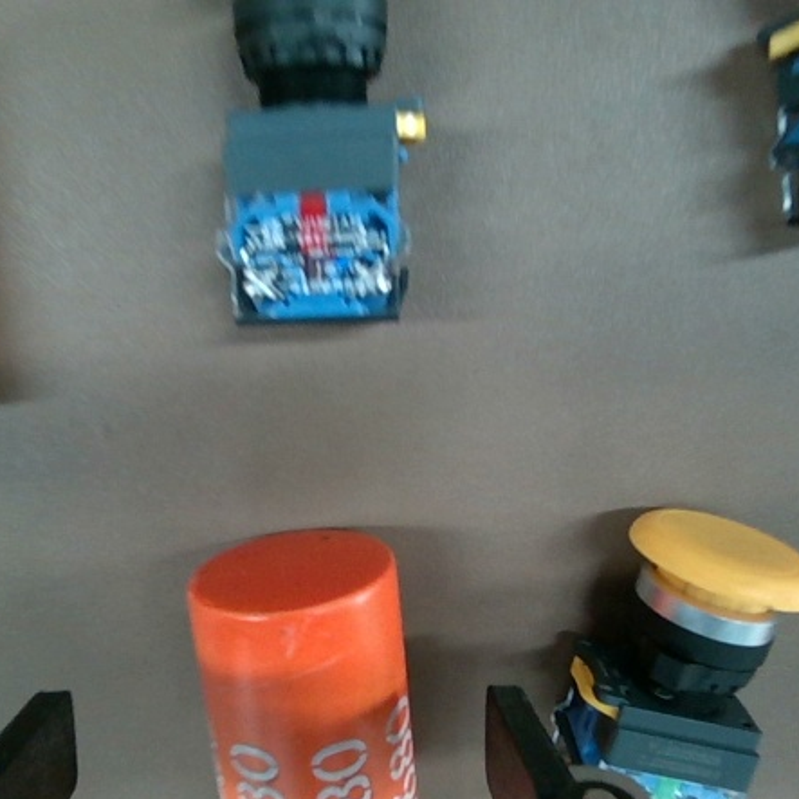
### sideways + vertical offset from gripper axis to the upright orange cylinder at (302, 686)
Jog 0.5 cm to the right and 1.6 cm up.

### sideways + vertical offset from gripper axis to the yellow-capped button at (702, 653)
Jog 8.9 cm to the right and 1.9 cm up.

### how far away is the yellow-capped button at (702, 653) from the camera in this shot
It's 14.7 cm away.

